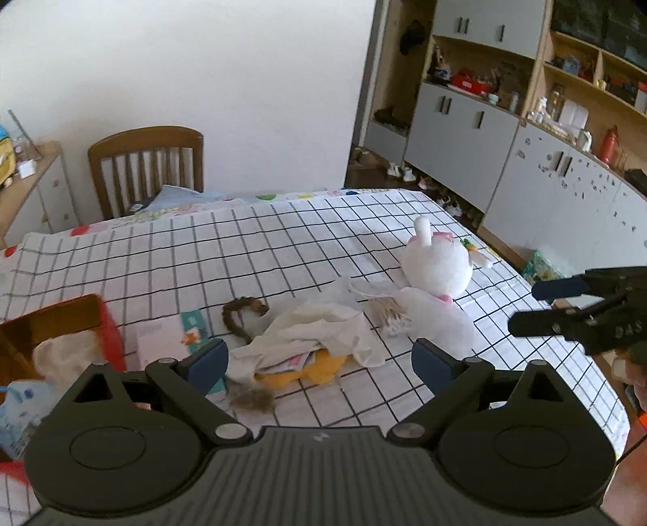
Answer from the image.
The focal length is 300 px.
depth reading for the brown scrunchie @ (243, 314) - 36.5 centimeters
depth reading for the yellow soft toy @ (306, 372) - 29.0 centimeters
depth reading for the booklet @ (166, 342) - 29.2 centimeters
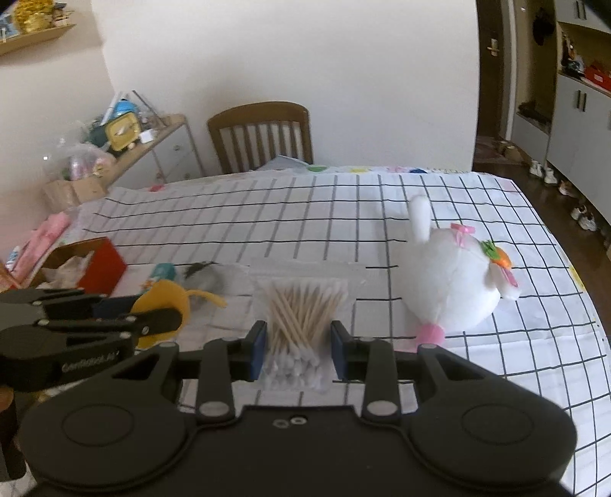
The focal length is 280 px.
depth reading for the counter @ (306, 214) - 42.1 centimeters
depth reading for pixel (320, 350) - 13.5 centimeters
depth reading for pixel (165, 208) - 51.8 centimeters
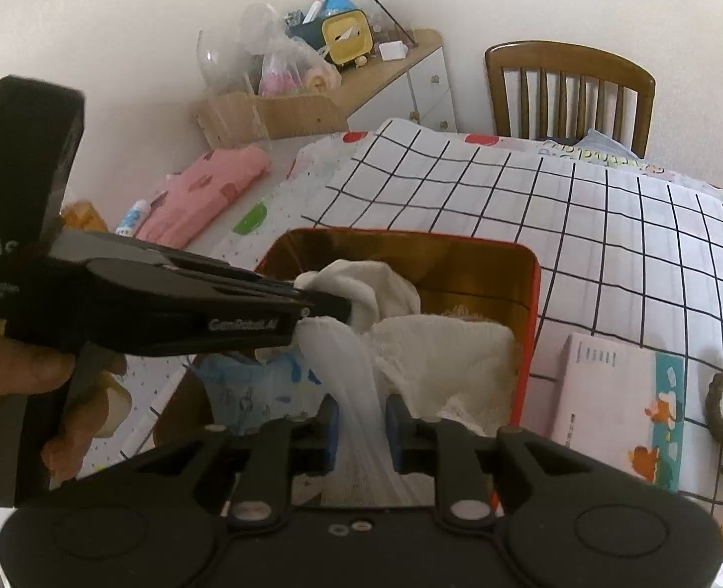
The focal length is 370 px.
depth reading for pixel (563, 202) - 30.8 centimeters
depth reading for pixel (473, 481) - 6.3 centimeters
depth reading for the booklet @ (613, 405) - 16.0 centimeters
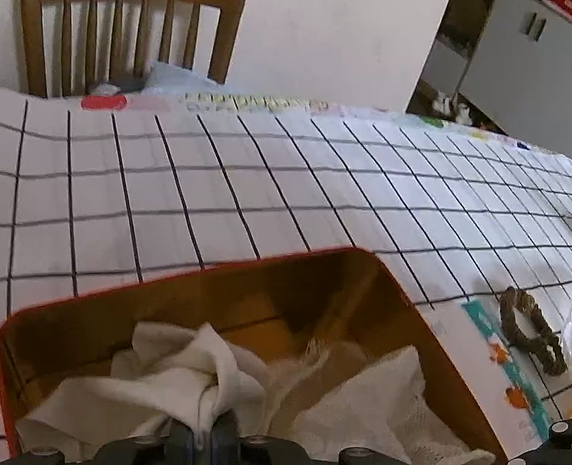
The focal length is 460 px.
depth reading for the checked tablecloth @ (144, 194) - 30.7 centimeters
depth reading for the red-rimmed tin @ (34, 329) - 15.6 centimeters
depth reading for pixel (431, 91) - 280.3 centimeters
